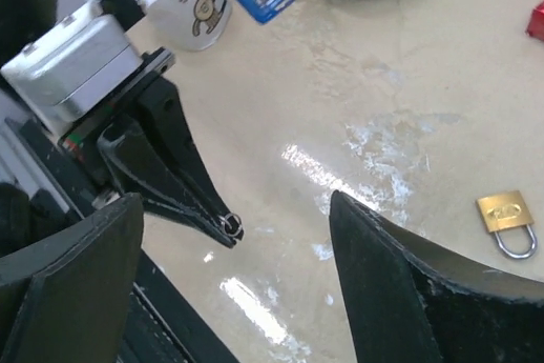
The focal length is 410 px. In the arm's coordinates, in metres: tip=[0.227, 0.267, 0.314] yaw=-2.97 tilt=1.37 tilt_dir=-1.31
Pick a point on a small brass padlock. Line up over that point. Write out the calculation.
Small brass padlock: pixel (504, 212)
Going straight down, the gripper lands at: (365, 301)
Offset right in the picture ≈ 0.133 m
Offset up in the picture ≈ 0.065 m
Picture right, in the arm's axes = (cos(yaw), sin(yaw)) = (cos(-2.97), sin(-2.97)) = (-0.985, -0.171)
Picture up, in the arm's axes = (-sin(yaw), cos(yaw)) = (0.171, -0.985)
Move = offset right * picture right + offset up * picture up = 0.133 * (-0.985, -0.171) + 0.065 * (0.171, -0.985) = (-0.120, -0.087) m
Goal = tip + move = (0.227, 0.267) + (-0.120, -0.087) = (0.107, 0.180) m
Length of the move = sqrt((-0.120)^2 + (-0.087)^2) = 0.148 m
Lined up already (within 0.02 m)? 0.148 >= 0.02, so no
